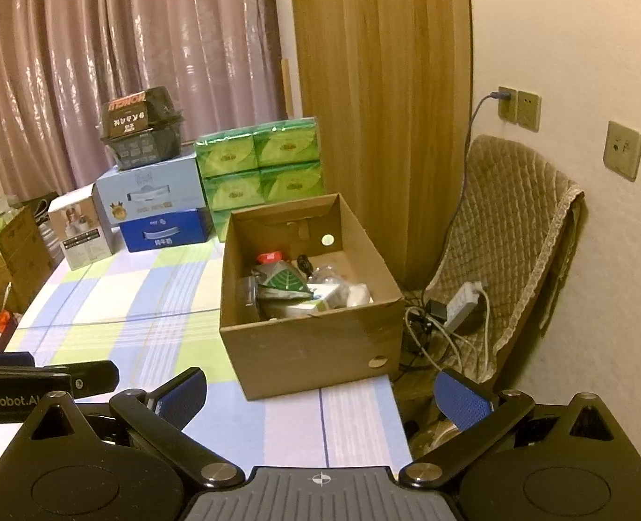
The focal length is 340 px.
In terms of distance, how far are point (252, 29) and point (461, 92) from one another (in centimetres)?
105.0

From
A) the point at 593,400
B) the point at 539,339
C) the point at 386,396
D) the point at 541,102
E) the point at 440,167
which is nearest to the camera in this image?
the point at 593,400

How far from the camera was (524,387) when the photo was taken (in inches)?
32.76

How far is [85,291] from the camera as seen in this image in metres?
0.701

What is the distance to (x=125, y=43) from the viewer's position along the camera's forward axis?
1.299 m

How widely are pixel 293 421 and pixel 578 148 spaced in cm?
72.8

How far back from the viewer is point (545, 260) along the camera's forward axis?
2.032 ft

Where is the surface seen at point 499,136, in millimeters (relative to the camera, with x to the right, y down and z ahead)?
(487, -349, 831)

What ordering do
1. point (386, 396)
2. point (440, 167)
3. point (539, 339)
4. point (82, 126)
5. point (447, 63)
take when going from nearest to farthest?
point (386, 396) → point (539, 339) → point (447, 63) → point (440, 167) → point (82, 126)

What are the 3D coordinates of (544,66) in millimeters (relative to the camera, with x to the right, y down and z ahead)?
(496, -448, 577)

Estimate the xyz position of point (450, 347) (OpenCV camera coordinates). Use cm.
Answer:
(34.8, 23.0, 87.2)

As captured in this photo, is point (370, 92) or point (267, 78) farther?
point (267, 78)

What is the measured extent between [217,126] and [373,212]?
1.025 meters

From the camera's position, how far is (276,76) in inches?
60.14

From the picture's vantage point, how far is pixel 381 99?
892 millimetres

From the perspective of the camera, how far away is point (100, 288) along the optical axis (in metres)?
0.709

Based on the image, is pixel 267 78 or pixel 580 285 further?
pixel 267 78

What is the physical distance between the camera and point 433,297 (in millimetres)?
1083

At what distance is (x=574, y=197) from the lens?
0.534 meters

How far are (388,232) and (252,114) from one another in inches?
38.44

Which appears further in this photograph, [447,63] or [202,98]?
[202,98]

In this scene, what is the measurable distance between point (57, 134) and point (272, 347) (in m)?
1.892

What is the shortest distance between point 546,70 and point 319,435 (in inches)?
32.98
